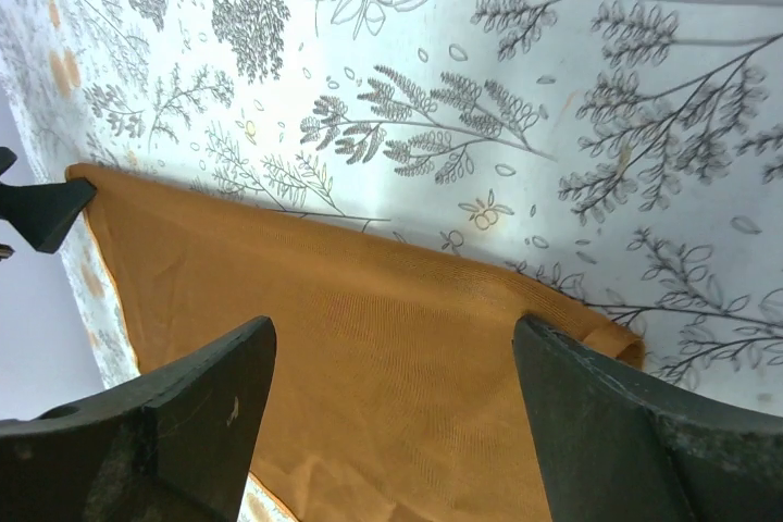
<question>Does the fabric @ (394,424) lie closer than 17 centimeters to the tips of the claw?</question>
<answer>Yes.</answer>
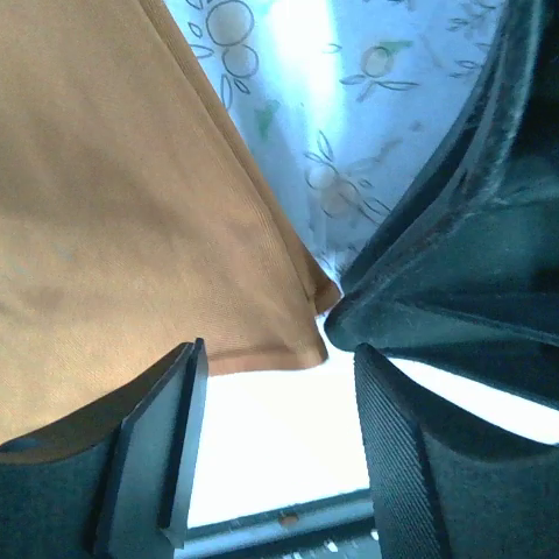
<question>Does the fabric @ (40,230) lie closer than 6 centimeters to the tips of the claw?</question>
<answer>No.</answer>
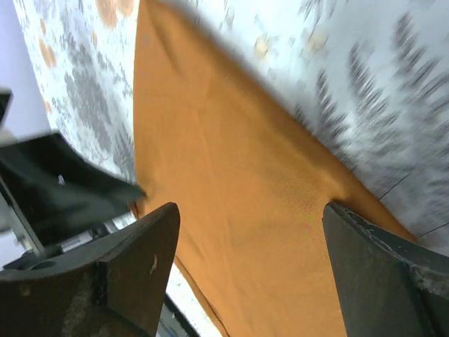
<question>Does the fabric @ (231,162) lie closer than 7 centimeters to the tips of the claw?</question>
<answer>Yes.</answer>
